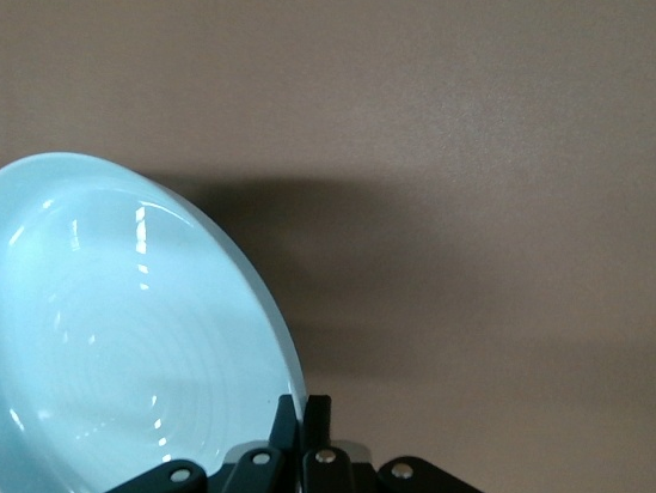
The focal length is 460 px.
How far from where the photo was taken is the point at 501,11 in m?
0.215

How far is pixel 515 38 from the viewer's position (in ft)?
0.710

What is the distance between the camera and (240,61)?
0.228 metres

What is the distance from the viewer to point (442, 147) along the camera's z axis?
0.745 feet

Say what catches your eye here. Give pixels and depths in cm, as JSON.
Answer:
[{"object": "plate", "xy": [117, 347], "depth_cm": 19.2}]

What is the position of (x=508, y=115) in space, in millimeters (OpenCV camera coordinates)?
(87, -63, 222)

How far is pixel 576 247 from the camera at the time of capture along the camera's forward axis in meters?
0.229

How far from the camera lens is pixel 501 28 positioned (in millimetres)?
216

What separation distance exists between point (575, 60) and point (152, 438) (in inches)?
10.10

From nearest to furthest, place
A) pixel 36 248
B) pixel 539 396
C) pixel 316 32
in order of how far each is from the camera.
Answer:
pixel 36 248
pixel 316 32
pixel 539 396

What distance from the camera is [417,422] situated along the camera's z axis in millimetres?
251

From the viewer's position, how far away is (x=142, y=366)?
0.627 ft

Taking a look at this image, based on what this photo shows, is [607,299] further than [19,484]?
Yes

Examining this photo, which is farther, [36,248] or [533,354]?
[533,354]

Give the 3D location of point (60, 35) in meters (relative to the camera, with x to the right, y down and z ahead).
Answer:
(-0.134, -0.105, 0.233)

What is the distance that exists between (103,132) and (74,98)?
0.071 feet

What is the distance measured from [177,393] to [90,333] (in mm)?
46

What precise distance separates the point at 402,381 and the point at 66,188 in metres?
0.183
